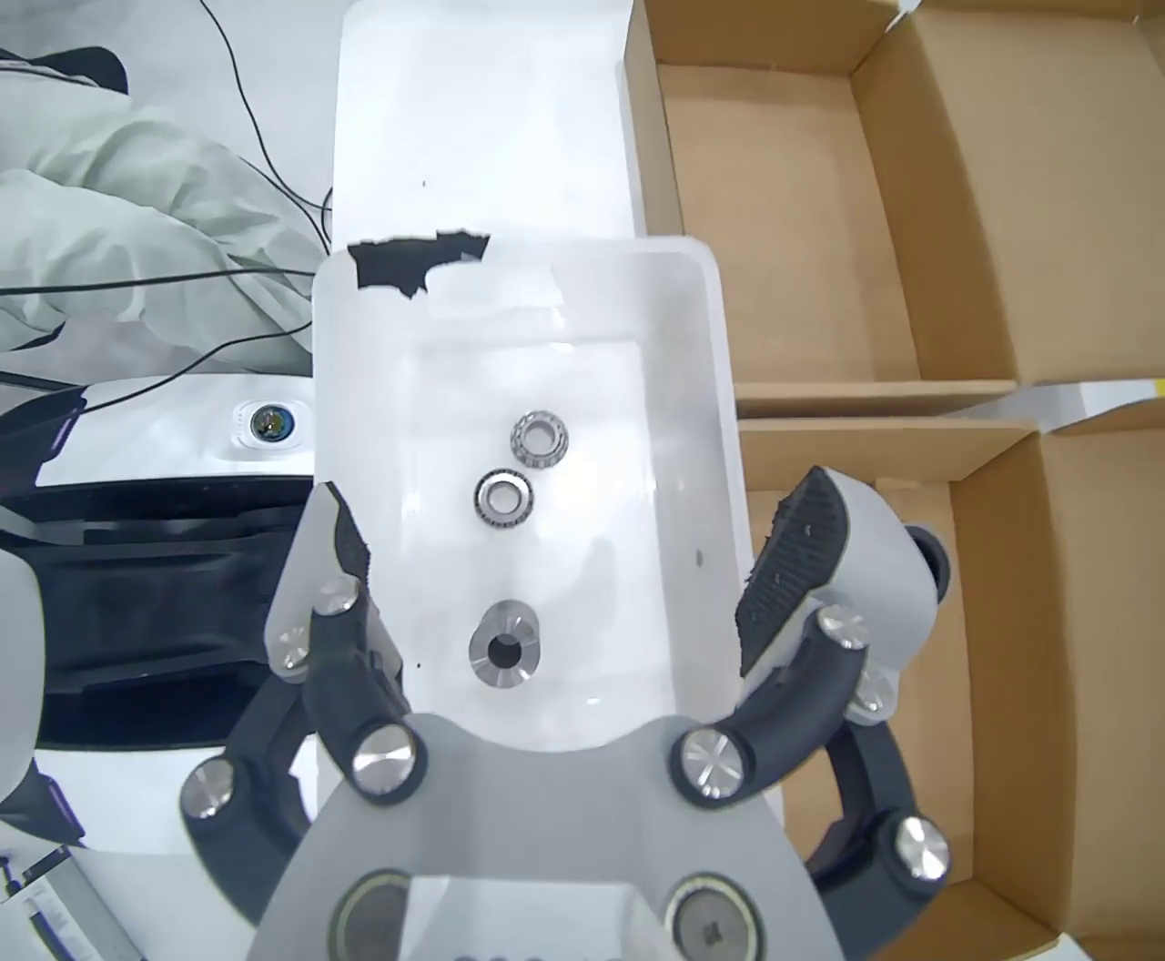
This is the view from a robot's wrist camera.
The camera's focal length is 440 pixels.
From this photo, how wide is the outer bearing seen at (541, 439), in inches?

1.5 inches.

Which of the two, the bored bushing or the outer bearing seen at (541, 439), is further from the camera?

The outer bearing.

Edge to edge, how wide is the inner bearing seen at (504, 496), in inches?

1.4 inches.

What's the depth to the inner bearing seen at (504, 496), in inches?

11.4 inches.

